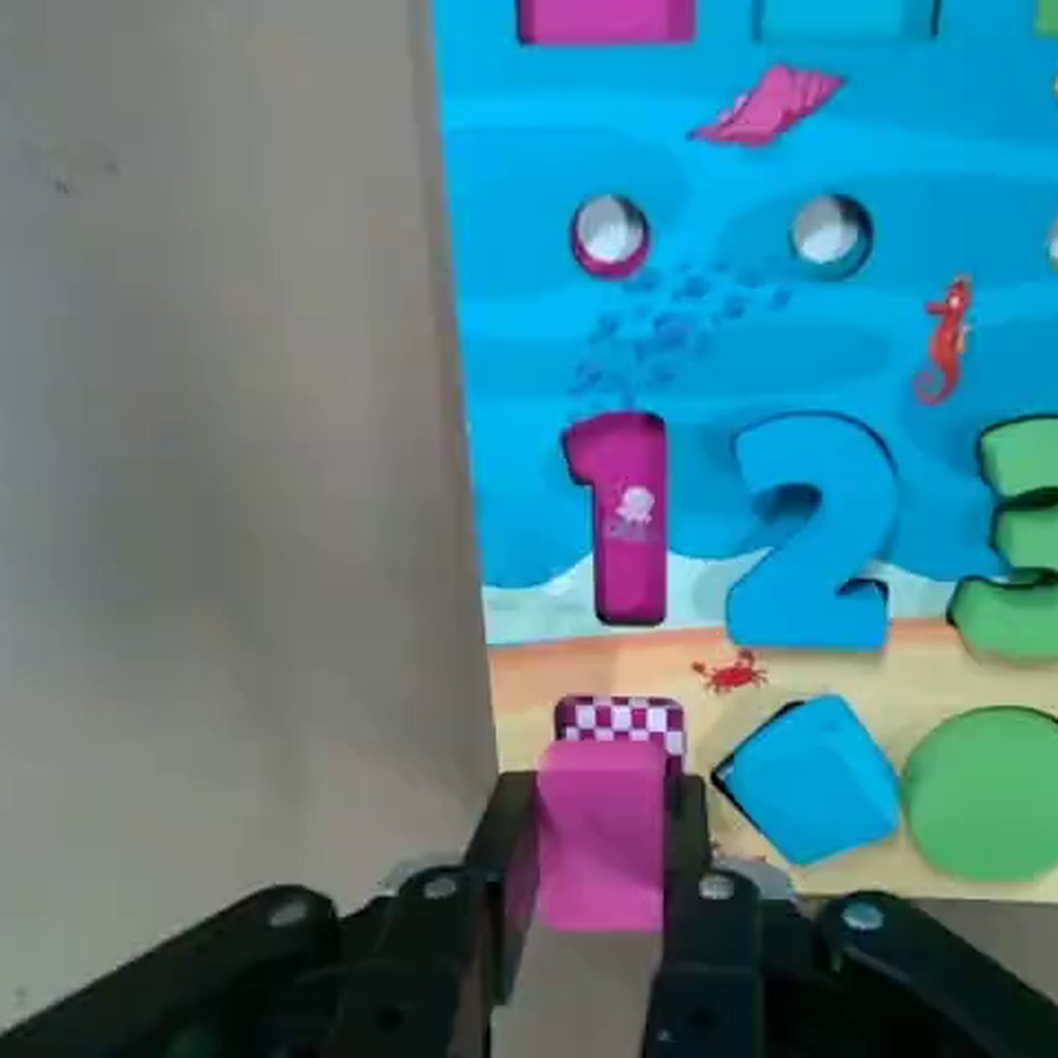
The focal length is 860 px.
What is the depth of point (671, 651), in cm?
15.0
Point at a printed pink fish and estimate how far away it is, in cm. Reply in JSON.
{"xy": [790, 93], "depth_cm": 11.8}
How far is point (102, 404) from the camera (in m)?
0.147
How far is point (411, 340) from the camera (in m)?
0.140
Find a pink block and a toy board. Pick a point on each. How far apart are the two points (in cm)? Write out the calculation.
Pink block: pixel (598, 787), depth ≈ 14.2 cm
Toy board: pixel (907, 336), depth ≈ 12.9 cm
Gap across the image ≈ 8.6 cm
Depth gap = 14.2 - 12.9 = 1.3 cm
Distance = sqrt(gap across the image^2 + depth gap^2) = sqrt(8.6^2 + 1.3^2) = 8.7 cm
